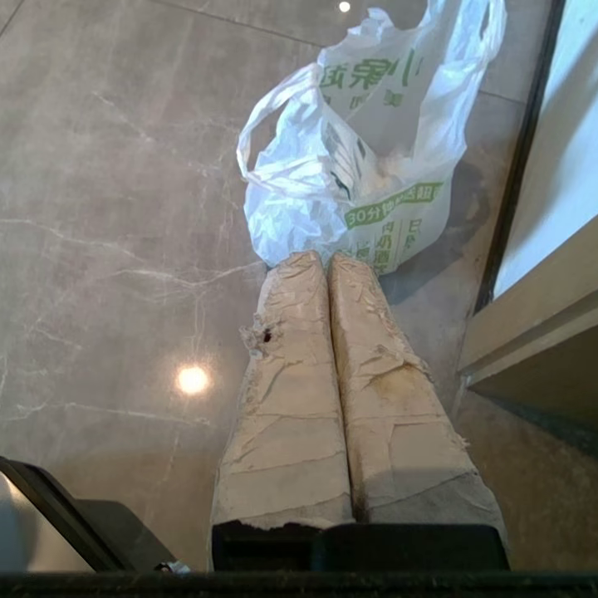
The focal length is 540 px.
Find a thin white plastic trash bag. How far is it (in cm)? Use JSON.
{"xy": [347, 189], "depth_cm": 50.7}
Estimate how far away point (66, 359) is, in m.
0.700
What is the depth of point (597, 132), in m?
0.504
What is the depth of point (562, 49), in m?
0.752
